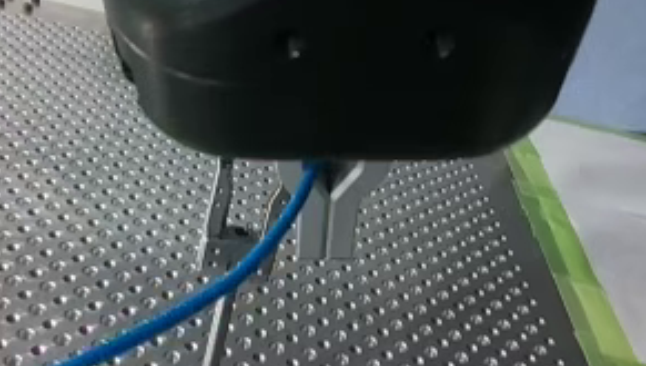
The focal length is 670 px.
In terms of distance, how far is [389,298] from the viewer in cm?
46.7

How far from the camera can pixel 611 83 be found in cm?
94.4

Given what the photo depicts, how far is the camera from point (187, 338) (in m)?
0.385

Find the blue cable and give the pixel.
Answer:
[134, 333]

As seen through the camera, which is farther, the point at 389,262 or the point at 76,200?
the point at 389,262

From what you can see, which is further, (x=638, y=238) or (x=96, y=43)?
(x=96, y=43)

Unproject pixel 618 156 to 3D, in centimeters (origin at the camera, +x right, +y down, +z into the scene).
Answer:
(33.9, -3.0, 80.7)

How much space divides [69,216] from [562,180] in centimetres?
49.1

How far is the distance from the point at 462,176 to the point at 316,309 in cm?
27.3

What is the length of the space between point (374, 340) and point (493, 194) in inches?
10.27

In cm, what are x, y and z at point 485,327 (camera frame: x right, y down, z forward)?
(11.0, 9.9, 46.6)

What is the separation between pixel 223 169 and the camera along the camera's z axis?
0.261m

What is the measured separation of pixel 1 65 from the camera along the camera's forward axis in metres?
0.615

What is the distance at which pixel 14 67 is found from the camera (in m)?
0.616

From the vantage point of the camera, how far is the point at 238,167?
1.856ft

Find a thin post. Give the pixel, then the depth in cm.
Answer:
[214,329], 30.4 cm

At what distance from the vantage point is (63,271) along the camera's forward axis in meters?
0.407

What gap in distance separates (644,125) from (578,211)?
0.324 metres

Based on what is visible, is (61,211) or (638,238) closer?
(61,211)
